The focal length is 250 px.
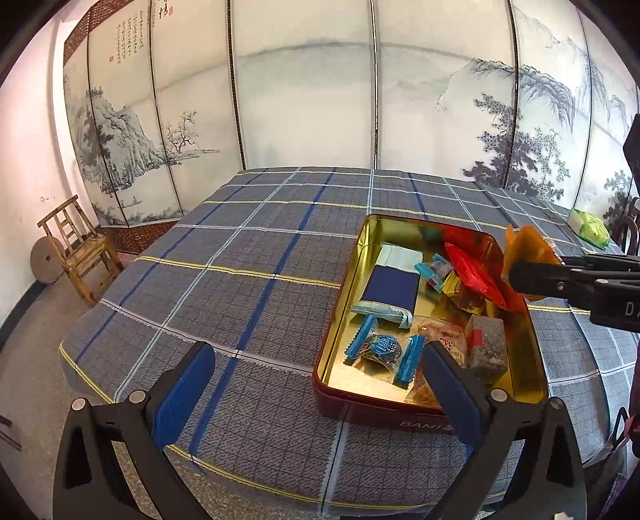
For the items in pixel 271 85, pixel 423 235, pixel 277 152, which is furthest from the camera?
pixel 277 152

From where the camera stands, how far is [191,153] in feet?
2.964

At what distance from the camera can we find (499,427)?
4.7 cm

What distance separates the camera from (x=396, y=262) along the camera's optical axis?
0.275 metres

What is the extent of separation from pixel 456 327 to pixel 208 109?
1049mm

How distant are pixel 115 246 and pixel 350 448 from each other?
2067 mm

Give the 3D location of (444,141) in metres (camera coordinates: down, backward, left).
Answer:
(-0.434, -0.659, -0.418)

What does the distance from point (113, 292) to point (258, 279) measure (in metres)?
0.240

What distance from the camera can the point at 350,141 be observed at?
0.741 m

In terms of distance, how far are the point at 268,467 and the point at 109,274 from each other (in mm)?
2030

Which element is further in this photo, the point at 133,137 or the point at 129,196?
the point at 129,196

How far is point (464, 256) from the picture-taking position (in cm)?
26.6

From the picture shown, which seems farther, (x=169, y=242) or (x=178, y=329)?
(x=169, y=242)

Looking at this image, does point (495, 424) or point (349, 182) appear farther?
point (349, 182)

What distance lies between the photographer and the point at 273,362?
20.2 cm

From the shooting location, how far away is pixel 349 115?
683mm

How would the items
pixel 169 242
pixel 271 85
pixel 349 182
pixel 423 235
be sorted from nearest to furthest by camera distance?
pixel 423 235
pixel 169 242
pixel 349 182
pixel 271 85

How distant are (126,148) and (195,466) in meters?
1.475

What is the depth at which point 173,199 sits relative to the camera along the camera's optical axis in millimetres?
1107

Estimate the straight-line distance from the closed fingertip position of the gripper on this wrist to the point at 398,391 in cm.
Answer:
9.9

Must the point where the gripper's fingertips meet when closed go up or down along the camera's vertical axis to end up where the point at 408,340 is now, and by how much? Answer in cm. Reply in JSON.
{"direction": "down", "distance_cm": 2.2}

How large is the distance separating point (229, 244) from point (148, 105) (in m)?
1.103

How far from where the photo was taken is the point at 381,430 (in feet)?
0.493

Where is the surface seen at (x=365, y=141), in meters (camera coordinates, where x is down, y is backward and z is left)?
(-0.438, -0.730, -0.155)

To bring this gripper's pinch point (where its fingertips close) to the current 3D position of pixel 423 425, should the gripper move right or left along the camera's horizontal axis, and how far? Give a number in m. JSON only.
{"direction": "right", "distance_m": 0.070}

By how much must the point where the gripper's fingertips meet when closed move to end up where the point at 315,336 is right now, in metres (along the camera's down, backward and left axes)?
(0.025, -0.093, 0.003)

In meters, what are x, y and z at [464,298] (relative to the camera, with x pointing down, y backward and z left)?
(0.028, -0.226, -0.153)
